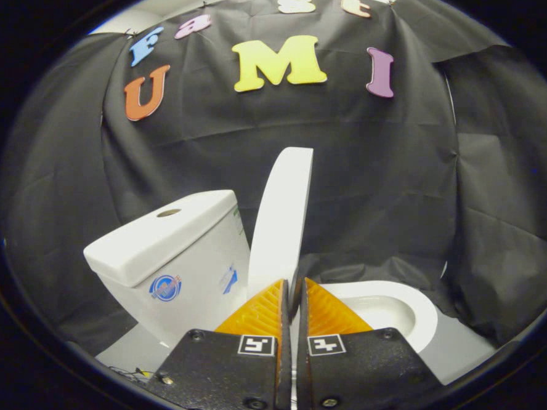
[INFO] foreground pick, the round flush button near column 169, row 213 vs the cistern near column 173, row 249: the cistern
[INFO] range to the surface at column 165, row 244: 0.221 m
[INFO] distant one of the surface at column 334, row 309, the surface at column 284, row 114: the surface at column 284, row 114
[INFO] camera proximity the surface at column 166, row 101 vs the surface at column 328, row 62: the surface at column 328, row 62
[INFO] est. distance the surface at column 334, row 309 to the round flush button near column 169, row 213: 0.338 m
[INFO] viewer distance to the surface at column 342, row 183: 0.904 m
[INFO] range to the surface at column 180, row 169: 0.947 m
